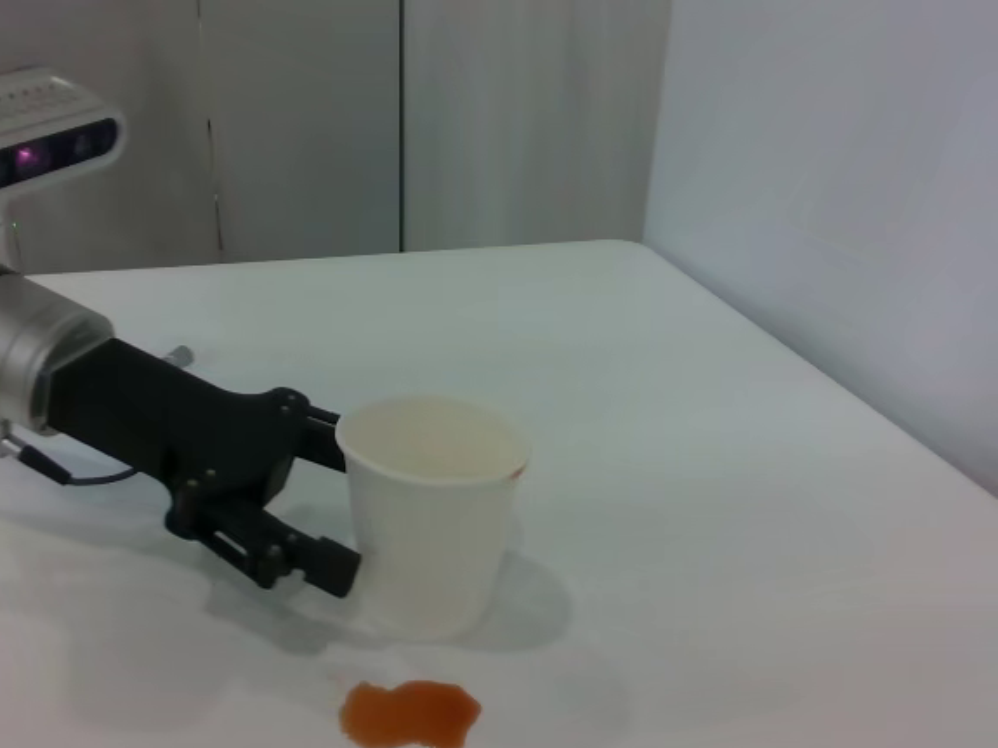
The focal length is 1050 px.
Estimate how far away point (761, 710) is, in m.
0.401
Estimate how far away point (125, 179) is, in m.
2.021
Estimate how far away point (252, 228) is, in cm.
210.8
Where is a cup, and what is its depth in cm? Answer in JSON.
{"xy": [436, 464], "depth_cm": 42.9}
